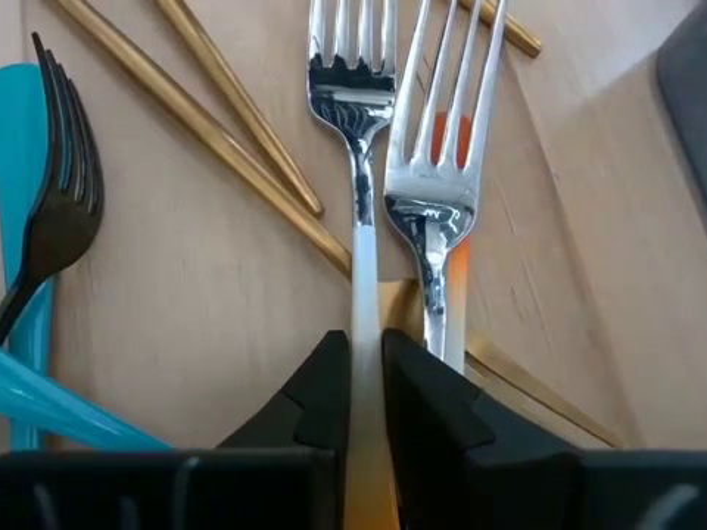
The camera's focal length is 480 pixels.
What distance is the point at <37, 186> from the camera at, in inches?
4.1 inches.
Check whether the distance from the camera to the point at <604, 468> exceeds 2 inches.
No.
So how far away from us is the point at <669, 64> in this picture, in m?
0.151 meters.
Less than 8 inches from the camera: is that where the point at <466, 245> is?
Yes.
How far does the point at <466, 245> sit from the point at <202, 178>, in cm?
6.8 centimeters.
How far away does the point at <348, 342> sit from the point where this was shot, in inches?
4.0 inches.
